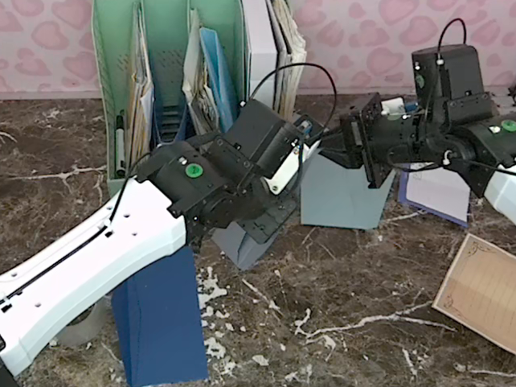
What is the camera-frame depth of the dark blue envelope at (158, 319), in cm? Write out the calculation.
Opposite edges: (117, 325), (199, 313)
Actual size ≈ 12.7 cm
Size in pixels = √((199 − 117)² + (325 − 313)²) = 83 px
Focal length ≈ 600 px
Depth = focal length × actual size / size in pixels = 600 × 12.7 / 83 = 91.8 cm
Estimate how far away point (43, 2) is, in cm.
111.3
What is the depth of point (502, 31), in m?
1.167
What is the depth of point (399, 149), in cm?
67.6
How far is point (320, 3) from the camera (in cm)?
111.8
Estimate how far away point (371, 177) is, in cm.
70.5
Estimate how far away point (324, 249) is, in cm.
100.7
